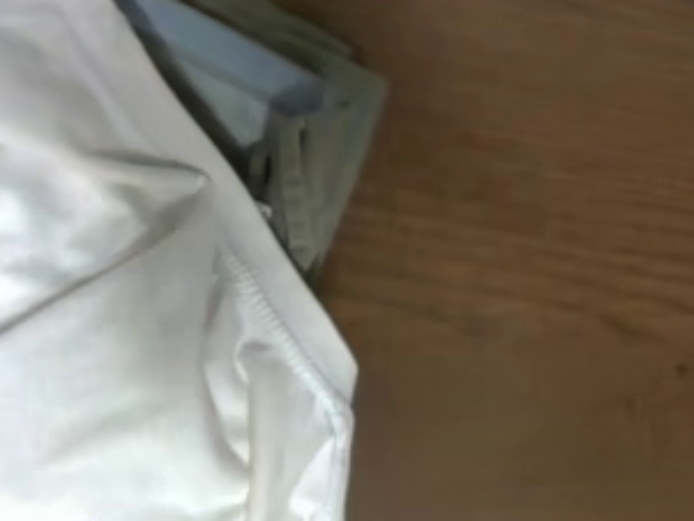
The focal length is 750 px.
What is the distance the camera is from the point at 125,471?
0.24 metres

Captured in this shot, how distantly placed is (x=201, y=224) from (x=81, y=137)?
4.7 centimetres

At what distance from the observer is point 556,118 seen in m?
0.41

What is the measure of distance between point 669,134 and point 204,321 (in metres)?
0.30

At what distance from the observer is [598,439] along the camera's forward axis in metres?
0.37

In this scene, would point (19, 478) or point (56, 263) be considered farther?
point (56, 263)

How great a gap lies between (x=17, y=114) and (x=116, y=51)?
3.8 centimetres

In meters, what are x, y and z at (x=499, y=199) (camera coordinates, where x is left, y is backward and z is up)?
(-0.082, -0.394, 0.033)

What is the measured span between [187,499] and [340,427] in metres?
0.06

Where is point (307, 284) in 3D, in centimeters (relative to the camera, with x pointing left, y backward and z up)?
(1.4, -29.5, -1.0)

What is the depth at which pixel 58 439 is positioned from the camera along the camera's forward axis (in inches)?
9.44

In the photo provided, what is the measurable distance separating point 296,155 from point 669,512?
27.0 cm

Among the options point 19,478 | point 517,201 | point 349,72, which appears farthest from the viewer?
point 517,201

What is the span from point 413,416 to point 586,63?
22.3 centimetres

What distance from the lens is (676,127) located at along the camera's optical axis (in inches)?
16.47

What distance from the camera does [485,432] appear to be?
36.7 cm

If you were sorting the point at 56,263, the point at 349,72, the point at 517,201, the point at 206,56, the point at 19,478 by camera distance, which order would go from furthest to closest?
1. the point at 517,201
2. the point at 349,72
3. the point at 206,56
4. the point at 56,263
5. the point at 19,478

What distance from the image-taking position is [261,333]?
0.860 ft

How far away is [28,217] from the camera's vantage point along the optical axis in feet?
0.86

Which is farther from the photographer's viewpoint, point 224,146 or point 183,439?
point 224,146

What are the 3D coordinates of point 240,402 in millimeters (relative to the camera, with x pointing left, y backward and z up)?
(34, -258, -48)

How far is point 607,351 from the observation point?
384 mm

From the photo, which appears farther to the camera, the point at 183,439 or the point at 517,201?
the point at 517,201
